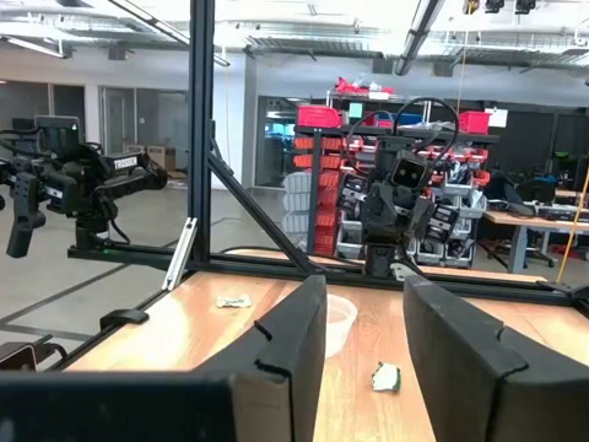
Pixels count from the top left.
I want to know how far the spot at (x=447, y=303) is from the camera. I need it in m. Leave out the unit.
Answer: 0.08
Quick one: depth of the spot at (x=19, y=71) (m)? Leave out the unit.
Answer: 5.39
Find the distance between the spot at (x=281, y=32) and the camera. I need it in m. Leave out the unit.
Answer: 4.72
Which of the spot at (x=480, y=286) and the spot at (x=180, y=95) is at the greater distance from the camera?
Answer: spot at (x=180, y=95)
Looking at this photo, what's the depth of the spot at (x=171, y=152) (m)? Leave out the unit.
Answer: 5.17
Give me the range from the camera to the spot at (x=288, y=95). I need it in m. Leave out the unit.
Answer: 5.12
